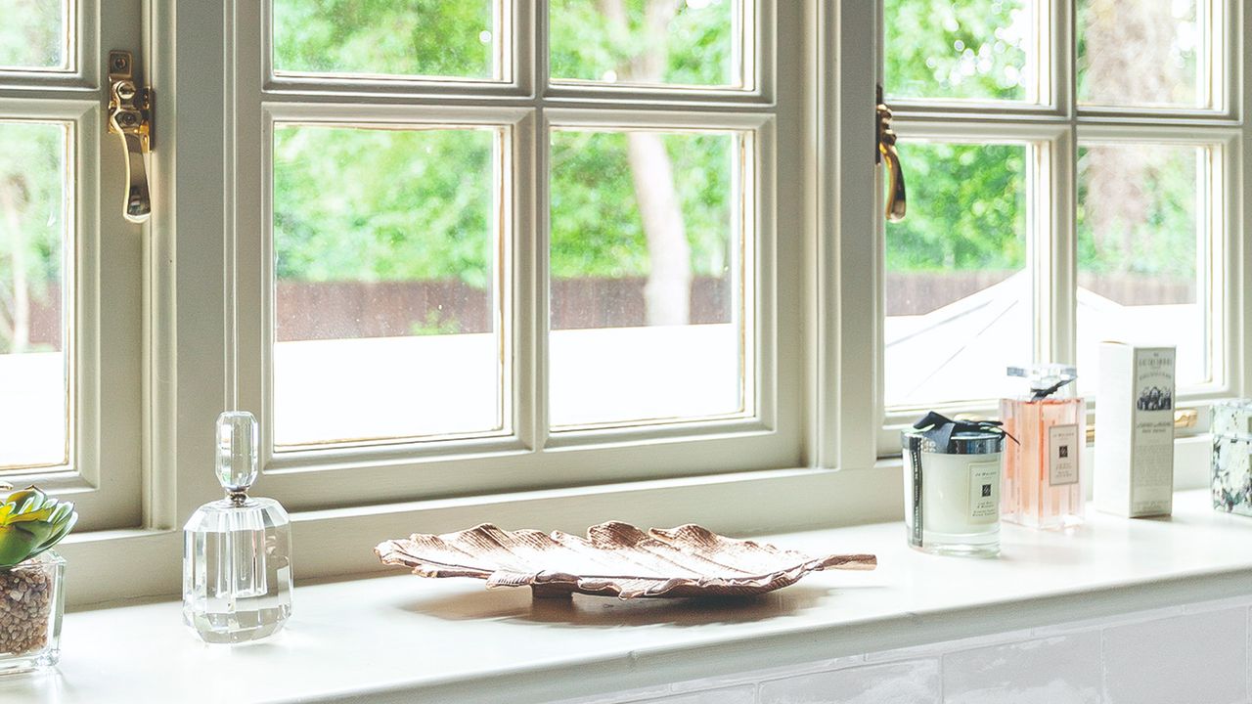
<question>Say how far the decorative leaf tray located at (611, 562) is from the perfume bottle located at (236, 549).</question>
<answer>0.26 m</answer>
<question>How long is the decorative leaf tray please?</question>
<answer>0.33 m</answer>
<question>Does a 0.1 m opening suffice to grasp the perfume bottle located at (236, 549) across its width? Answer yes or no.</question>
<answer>Yes</answer>
